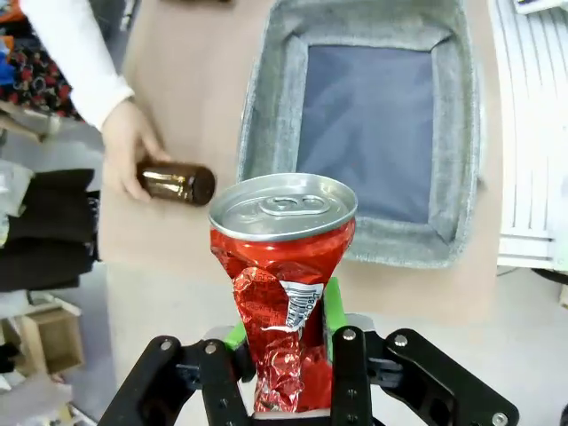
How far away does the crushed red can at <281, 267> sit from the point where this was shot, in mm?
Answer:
106 millimeters
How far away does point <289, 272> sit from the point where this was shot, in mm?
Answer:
107 millimeters
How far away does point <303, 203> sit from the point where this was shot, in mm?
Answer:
124 millimeters
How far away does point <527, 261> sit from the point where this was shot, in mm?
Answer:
405 millimeters
